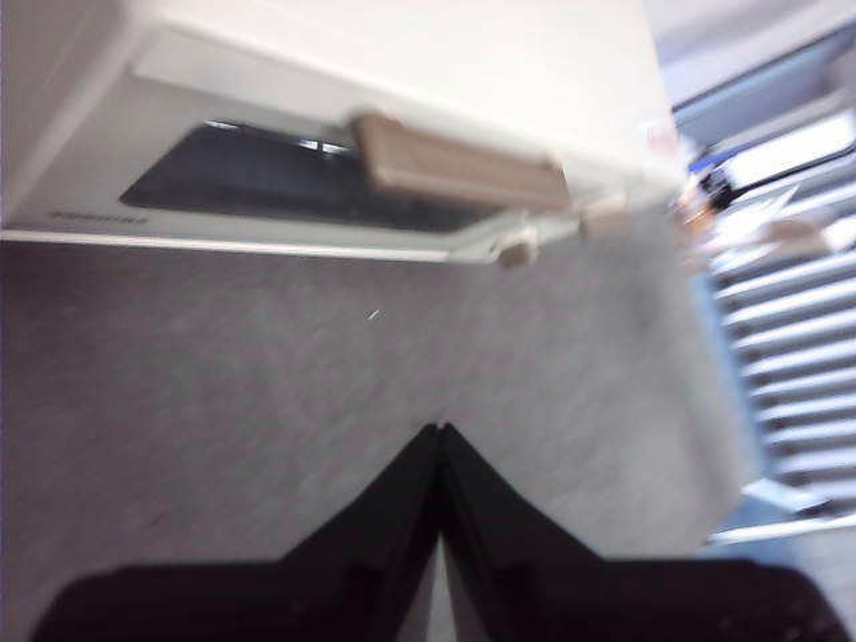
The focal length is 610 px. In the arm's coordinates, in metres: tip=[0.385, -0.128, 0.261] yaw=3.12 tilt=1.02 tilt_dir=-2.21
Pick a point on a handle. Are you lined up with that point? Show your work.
Handle: pixel (458, 166)
Where the gripper would land if lowered vertically: (86, 537)
Gap right in the image ≈ 0.058 m
Gap up in the image ≈ 0.135 m
Image right, in the arm's axes = (cos(yaw), sin(yaw)) = (cos(3.12), sin(3.12)) = (-1.000, 0.022)
Image up, in the arm's axes = (-sin(yaw), cos(yaw)) = (-0.022, -1.000)
Move = gap right × image right + gap up × image up = 0.058 × (-1.000, 0.022) + 0.135 × (-0.022, -1.000) = (-0.061, -0.134) m
New position = tip + move = (0.385, -0.128) + (-0.061, -0.134) = (0.324, -0.262) m
Length of the move = √((-0.061)² + (-0.134)²) = 0.147 m
Lined up (within 0.02 m)? 0.147 ≥ 0.02, so no
